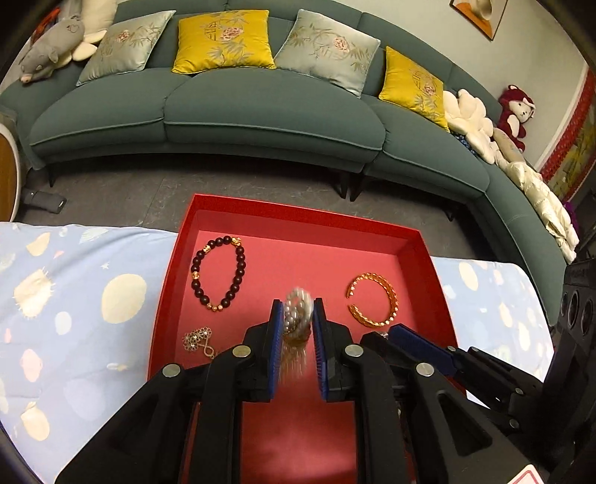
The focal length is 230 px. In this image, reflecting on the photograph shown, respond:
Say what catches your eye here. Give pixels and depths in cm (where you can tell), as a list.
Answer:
- shallow red tray (175, 268): 15.1 cm
- dark bead bracelet (220, 276)
- bunched pearl bracelet (297, 311)
- pale blue spotted cloth (75, 298)
- open gold bangle (374, 302)

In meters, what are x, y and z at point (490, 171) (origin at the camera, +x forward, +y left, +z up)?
(0.864, -1.024, 0.423)

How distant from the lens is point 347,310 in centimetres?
21.1

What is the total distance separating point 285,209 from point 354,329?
127 millimetres

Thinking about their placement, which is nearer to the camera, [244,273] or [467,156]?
[244,273]

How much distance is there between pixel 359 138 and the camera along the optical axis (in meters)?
0.645

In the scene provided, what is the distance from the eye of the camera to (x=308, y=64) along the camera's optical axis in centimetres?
73.6

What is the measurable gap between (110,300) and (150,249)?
0.215 ft

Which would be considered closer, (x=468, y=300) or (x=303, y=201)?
(x=468, y=300)

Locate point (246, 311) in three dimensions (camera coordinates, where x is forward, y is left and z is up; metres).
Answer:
(0.185, 0.044, -0.051)

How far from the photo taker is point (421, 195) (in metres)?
1.170

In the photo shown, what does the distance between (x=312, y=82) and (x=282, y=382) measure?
3.004 ft

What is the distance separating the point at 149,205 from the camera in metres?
0.680

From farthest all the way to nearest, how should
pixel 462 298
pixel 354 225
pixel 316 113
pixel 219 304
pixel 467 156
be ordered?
1. pixel 467 156
2. pixel 316 113
3. pixel 462 298
4. pixel 354 225
5. pixel 219 304

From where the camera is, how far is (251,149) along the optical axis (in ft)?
2.121

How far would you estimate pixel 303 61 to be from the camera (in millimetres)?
731

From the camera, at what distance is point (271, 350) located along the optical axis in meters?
0.081

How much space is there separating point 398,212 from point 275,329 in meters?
1.046
